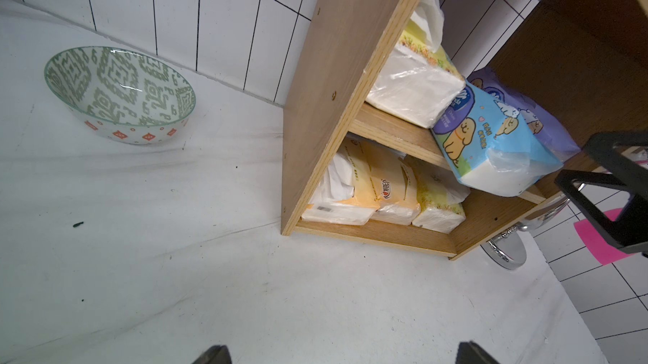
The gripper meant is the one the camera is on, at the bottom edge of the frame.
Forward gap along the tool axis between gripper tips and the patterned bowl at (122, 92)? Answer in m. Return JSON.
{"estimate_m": 0.255}
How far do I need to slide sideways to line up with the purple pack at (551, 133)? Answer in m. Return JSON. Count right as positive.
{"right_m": 0.241}
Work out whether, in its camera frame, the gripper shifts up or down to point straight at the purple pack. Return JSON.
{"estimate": "up"}
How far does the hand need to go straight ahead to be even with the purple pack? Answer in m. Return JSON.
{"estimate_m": 0.219}
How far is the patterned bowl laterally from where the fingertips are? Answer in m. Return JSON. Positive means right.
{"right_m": -0.254}
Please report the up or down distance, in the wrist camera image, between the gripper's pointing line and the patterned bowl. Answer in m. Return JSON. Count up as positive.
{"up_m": 0.083}
